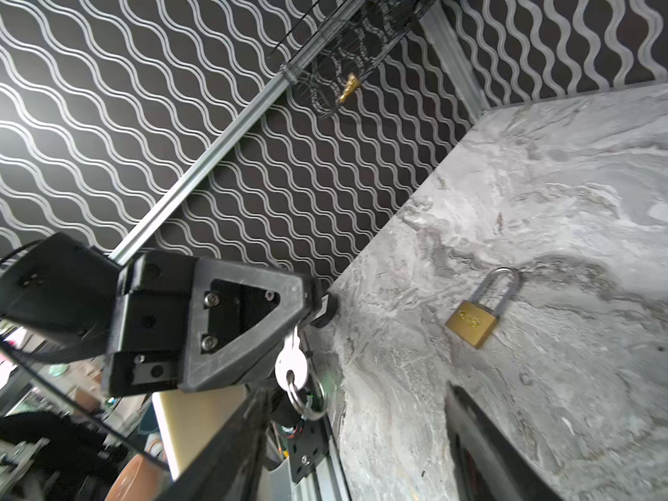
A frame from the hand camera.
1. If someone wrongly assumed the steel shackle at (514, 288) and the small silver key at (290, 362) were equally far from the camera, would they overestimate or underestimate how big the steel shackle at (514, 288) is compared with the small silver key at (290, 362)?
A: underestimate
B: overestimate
A
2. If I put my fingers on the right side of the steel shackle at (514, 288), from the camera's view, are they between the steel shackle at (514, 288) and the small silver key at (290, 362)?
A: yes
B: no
B
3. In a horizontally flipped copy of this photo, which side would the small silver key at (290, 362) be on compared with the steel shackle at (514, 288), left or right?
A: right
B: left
A
